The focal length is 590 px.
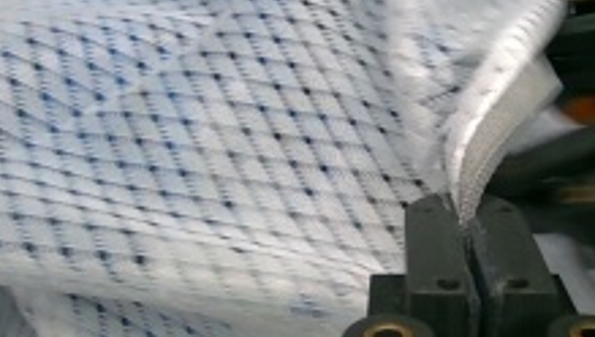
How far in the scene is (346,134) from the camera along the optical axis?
0.534ft

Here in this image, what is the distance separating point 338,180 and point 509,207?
0.062 meters

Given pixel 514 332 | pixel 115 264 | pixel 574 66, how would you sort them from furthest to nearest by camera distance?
pixel 574 66, pixel 115 264, pixel 514 332

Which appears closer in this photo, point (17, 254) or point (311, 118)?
point (17, 254)

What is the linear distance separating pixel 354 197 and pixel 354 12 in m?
0.055

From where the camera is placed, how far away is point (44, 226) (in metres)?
0.138

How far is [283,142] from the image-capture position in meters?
0.162

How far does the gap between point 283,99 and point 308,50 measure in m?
0.016

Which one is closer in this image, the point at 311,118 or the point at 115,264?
the point at 115,264

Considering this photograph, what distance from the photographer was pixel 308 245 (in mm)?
148

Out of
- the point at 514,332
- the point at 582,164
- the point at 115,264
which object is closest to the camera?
the point at 514,332

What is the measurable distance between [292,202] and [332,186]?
1.2 centimetres

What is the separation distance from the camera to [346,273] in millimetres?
144

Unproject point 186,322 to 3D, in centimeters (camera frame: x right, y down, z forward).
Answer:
(-3.0, 4.3, 16.7)

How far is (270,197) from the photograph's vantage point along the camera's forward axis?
15.2 cm

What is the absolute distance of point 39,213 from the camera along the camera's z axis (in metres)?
0.140

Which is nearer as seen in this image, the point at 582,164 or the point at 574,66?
the point at 582,164

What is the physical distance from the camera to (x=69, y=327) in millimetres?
169

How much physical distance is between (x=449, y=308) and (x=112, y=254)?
0.281 ft

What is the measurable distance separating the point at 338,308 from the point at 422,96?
0.201 feet

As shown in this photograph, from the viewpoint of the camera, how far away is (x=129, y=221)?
0.141 metres

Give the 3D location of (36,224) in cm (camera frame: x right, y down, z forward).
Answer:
(-5.6, 1.2, 13.8)

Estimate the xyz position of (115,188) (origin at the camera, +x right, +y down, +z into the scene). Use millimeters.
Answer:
(-43, 5, 151)
